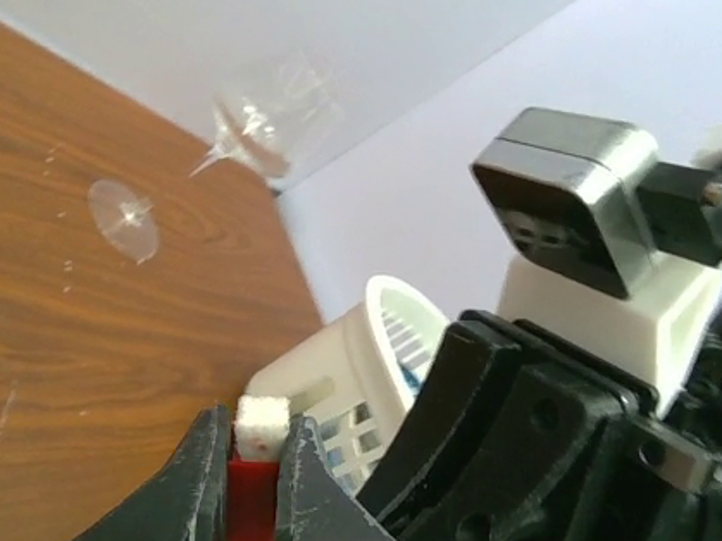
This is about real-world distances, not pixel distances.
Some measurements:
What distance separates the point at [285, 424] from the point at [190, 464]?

2.6cm

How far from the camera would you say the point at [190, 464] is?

10.6cm

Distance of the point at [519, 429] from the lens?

16.5cm

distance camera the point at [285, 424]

12.9cm

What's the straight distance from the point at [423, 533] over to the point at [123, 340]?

38.5cm

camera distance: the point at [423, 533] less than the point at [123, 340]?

Yes

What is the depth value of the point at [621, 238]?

16.4cm

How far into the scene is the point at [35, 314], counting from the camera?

42.8cm

